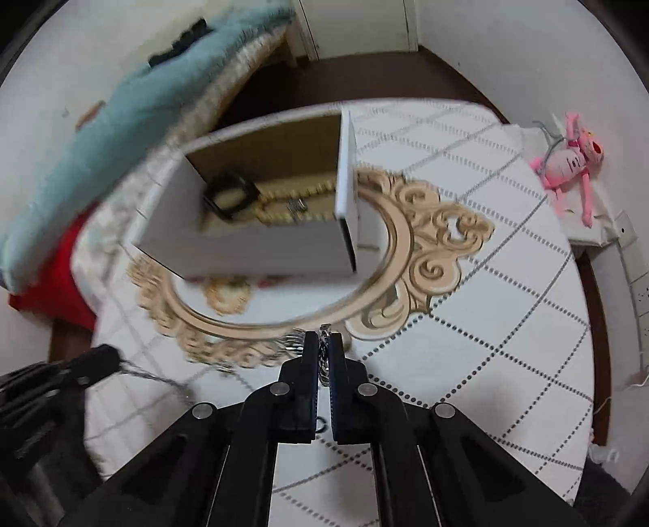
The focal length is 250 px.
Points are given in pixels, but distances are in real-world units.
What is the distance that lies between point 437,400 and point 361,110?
1.124ft

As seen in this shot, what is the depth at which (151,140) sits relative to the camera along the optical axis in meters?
0.384

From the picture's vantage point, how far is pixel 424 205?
0.202m

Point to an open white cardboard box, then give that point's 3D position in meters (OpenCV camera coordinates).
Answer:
(250, 247), at (-0.048, -0.019, 0.163)

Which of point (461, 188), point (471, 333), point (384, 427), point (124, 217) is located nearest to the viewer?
point (384, 427)

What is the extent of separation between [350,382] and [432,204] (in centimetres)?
17.8

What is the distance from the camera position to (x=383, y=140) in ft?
0.813

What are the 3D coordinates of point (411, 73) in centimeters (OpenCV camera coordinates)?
(56.9, -129.9, 114.0)

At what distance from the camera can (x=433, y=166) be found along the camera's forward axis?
0.218m

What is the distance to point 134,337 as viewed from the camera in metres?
0.216

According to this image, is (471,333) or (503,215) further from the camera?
(503,215)

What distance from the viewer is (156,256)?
18.5 cm

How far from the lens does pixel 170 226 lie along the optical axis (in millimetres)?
208

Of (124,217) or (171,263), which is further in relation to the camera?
(124,217)

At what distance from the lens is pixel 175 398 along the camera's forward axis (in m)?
0.178

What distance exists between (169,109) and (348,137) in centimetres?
50.9

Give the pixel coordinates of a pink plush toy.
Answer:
(572, 162)

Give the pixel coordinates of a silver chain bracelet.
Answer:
[324,349]

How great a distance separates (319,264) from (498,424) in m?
0.178

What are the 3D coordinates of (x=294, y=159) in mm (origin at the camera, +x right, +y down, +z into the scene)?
(-27, -114, 227)
